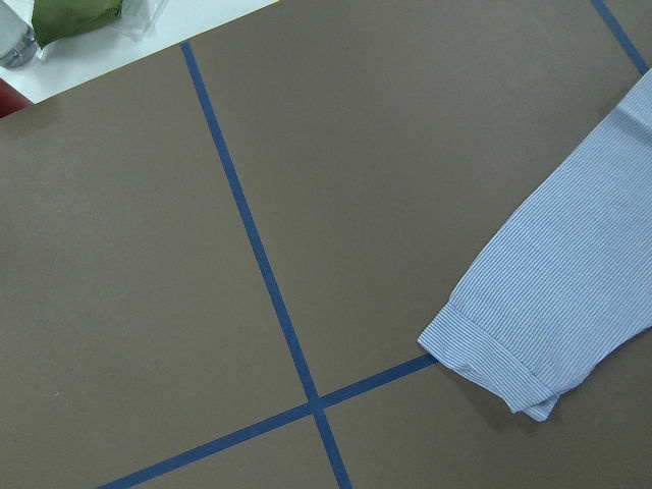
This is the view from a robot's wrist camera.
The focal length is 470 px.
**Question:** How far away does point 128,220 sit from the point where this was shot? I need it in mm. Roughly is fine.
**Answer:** Point 128,220 sits 466 mm from the camera.

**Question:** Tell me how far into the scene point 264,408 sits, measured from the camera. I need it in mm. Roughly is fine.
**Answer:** Point 264,408 is at a depth of 409 mm.

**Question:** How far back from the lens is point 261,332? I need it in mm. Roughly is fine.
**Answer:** Point 261,332 has a depth from the camera of 424 mm.

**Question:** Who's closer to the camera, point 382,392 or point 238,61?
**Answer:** Out of point 382,392 and point 238,61, closest to the camera is point 382,392.

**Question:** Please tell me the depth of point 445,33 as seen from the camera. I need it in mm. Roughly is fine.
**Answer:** From the lens, point 445,33 is about 477 mm away.

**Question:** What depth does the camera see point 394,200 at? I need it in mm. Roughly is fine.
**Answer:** In this image, the depth of point 394,200 is roughly 441 mm.

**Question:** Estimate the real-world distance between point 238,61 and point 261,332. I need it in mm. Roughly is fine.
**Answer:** Point 238,61 and point 261,332 sit about 281 mm from each other.

